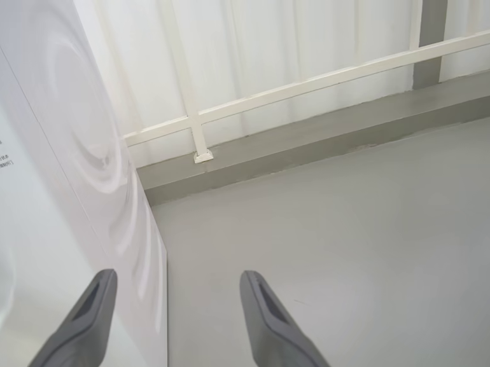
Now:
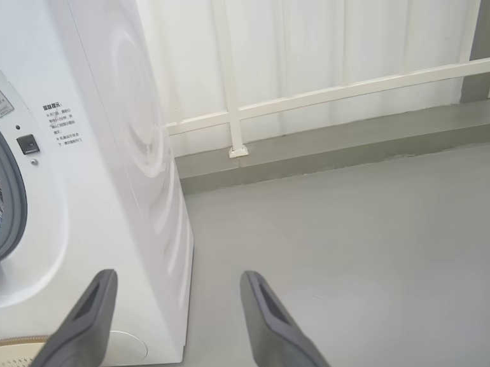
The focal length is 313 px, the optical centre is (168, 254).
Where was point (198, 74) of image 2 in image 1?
[153, 81]
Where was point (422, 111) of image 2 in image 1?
[378, 101]
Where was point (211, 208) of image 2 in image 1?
[181, 217]
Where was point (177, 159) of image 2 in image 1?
[140, 169]
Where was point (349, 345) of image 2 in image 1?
[339, 351]
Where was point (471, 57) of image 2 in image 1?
[420, 44]
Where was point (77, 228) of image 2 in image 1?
[25, 262]
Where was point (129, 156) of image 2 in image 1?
[78, 175]
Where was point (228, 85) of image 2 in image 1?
[184, 90]
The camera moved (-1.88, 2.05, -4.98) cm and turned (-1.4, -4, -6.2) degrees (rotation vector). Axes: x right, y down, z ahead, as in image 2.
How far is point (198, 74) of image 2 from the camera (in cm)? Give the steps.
Match in image 1: (153, 81)
Lens distortion: small
Without the rotation = (153, 81) rotated by (1.4, 4, 6.2) degrees = (194, 71)
Disparity in x = 194 − 198 = -4 px, too small to triangulate
Depth by eye ≈ 116.8 cm
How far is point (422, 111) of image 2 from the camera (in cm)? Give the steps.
Match in image 1: (378, 101)
Lens distortion: too large to triangulate
Depth by eye ≈ 116.5 cm
